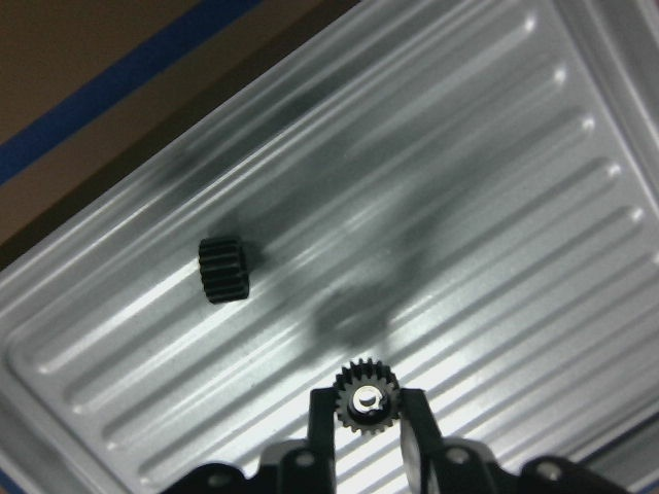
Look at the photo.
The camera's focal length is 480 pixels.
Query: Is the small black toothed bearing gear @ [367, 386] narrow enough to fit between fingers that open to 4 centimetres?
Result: Yes
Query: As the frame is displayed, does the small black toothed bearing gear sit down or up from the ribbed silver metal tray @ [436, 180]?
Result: Down
